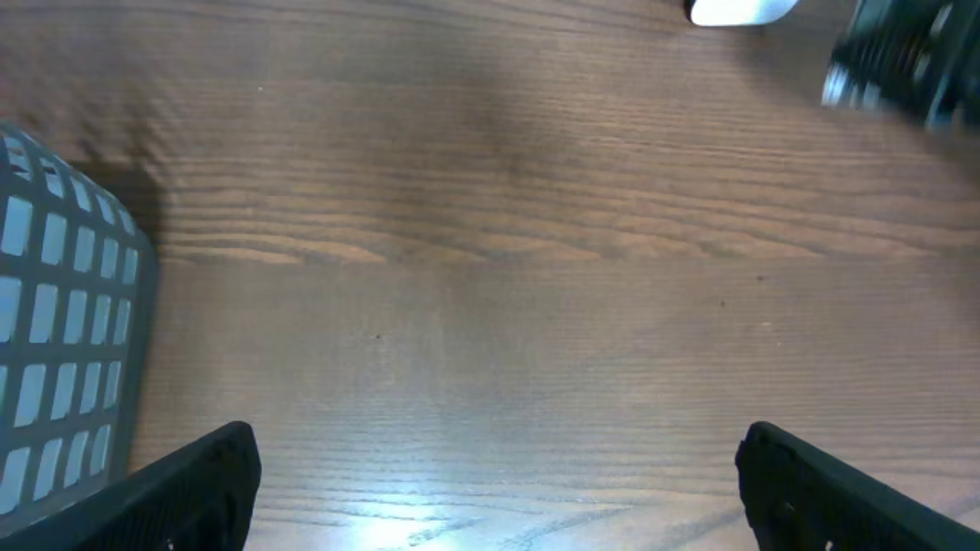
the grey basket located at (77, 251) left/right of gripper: Left.
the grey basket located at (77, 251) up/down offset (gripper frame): 25 mm down.
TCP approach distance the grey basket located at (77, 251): 157 mm.
